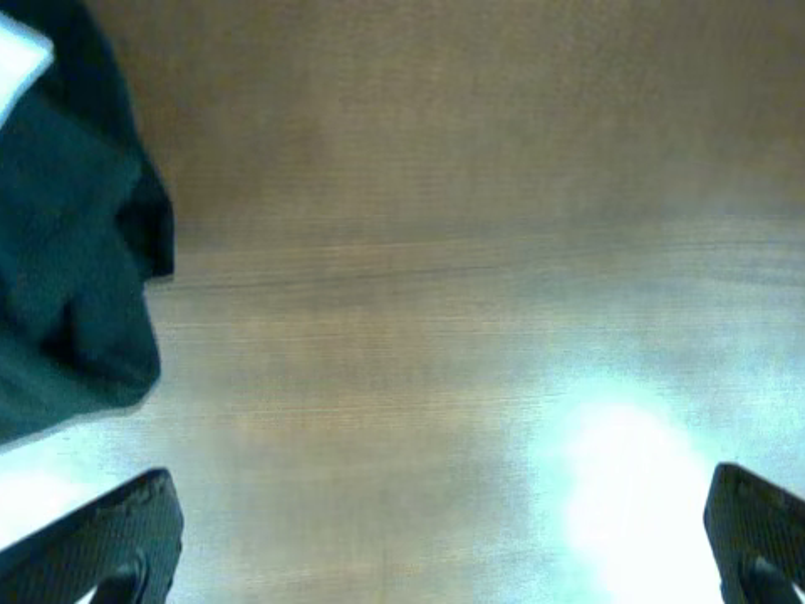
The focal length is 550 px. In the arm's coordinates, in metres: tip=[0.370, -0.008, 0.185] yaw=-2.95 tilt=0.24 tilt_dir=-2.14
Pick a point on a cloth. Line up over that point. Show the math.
Cloth: at (34, 353)
Where the gripper would land: (383, 263)
Error right in the picture ≈ -0.109 m
Error up in the picture ≈ -0.001 m
Picture right, in the arm's axes = (cos(yaw), sin(yaw)) = (cos(-2.95), sin(-2.95)) = (-0.982, -0.190)
Picture up, in the arm's axes = (-sin(yaw), cos(yaw)) = (0.190, -0.982)
Move = error right × picture right + error up × picture up = -0.109 × (-0.982, -0.190) + (-0.001) × (0.190, -0.982) = (0.107, 0.022) m
New position = tip + move = (0.370, -0.008) + (0.107, 0.022) = (0.477, 0.014) m
Length of the move = √(0.107² + 0.022²) = 0.109 m
Lined up to begin with (within 0.02 m)? 0.109 ≥ 0.02, so no
